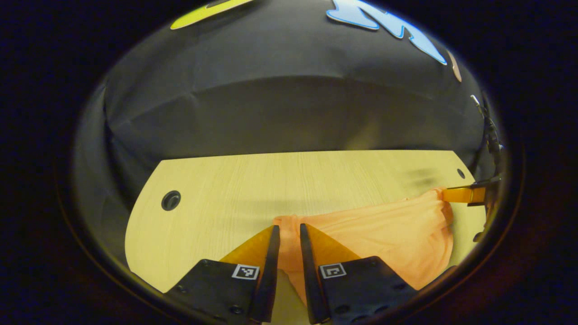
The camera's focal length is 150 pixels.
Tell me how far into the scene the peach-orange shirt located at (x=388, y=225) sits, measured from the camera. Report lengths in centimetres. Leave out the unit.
18
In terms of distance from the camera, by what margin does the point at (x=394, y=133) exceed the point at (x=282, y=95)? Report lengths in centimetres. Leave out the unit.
6
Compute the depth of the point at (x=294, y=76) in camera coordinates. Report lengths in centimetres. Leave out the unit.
23
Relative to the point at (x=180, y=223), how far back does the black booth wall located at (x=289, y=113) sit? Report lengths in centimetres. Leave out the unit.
9
